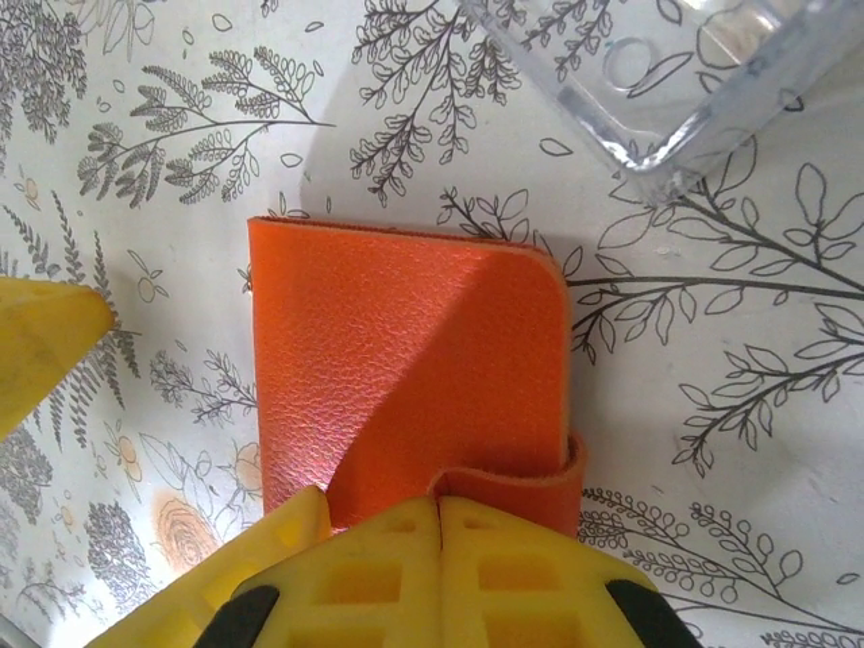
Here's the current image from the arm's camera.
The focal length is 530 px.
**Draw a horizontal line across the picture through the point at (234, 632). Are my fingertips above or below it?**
The fingertips appear above the point at (234, 632) in the picture.

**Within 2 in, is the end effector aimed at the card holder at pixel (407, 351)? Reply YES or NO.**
YES

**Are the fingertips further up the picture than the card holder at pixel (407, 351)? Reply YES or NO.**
NO.

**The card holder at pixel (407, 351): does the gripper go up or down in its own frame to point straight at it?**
Move up.

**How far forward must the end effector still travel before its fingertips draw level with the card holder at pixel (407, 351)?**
14 mm in the pointing direction.

